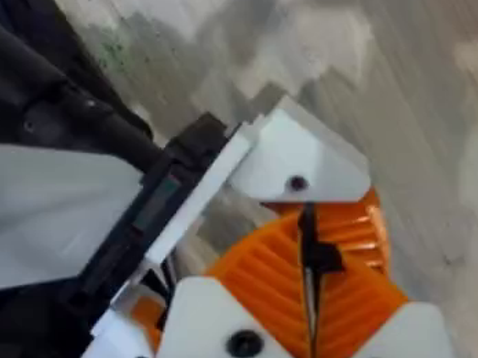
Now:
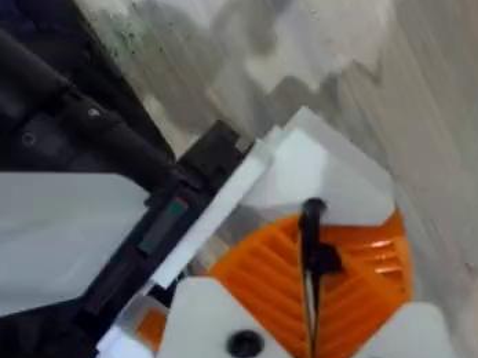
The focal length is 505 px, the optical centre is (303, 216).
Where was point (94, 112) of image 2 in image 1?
[90, 102]
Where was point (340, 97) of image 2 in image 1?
[318, 98]
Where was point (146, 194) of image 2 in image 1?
[140, 174]
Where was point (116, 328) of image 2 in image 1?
[110, 312]
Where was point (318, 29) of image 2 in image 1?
[297, 38]
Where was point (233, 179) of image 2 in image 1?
[222, 156]
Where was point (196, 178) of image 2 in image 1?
[187, 156]
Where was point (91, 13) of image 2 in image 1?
[81, 27]
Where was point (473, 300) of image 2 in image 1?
[452, 293]
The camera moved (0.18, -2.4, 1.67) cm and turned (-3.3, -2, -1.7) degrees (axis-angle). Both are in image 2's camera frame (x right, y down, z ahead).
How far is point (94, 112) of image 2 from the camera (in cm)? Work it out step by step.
In image 1: (90, 102)
Lens distortion: small
Corrected for the turn = (90, 102) rotated by (3.3, 2, 1.7) degrees = (111, 67)
Parallax in y = 67 - 112 = -45 px
Pixels from centre = 67 - 216 = -149 px
Depth = (focal length * move down - pixels from centre * move ahead) / parallax = (505 * (-2.4) - (-149) * 1.67) / (-45) = (-1212 - (-248.83)) / (-45) = -963.17 / (-45) = 21.4 cm
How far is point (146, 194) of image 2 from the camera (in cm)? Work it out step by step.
In image 1: (140, 174)
Lens distortion: small
Corrected for the turn = (140, 174) rotated by (3.3, 2, 1.7) degrees = (160, 141)
Parallax in y = 141 - 194 = -53 px
Pixels from centre = 141 - 216 = -75 px
Depth = (focal length * move down - pixels from centre * move ahead) / parallax = (505 * (-2.4) - (-75) * 1.67) / (-53) = (-1212 - (-125.25)) / (-53) = -1086.75 / (-53) = 20.5 cm
